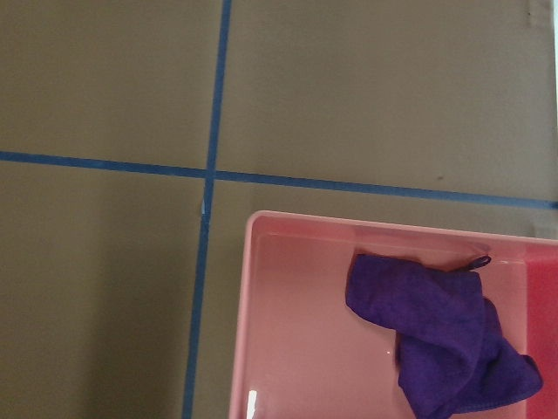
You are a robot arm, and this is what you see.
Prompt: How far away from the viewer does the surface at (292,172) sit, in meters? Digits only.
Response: 0.455

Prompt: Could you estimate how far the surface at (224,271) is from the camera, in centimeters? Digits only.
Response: 43.5

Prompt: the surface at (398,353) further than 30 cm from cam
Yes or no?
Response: Yes

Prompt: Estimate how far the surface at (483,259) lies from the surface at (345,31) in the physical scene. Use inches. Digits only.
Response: 12.1

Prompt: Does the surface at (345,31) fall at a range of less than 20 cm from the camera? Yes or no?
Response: No

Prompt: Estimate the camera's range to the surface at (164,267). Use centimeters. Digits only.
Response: 43.1

